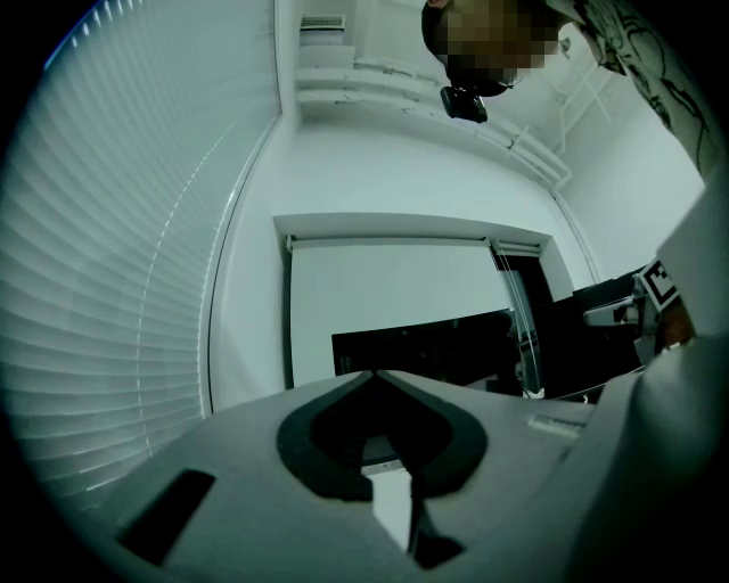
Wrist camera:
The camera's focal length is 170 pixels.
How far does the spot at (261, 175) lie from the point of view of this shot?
0.534 m
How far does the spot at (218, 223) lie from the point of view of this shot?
0.354 m
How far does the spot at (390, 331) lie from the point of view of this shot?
0.423 m
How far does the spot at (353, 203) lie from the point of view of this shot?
0.773 m
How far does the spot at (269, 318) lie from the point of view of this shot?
0.625 m
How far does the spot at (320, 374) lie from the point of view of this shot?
0.654 m
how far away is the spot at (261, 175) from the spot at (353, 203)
0.420 m
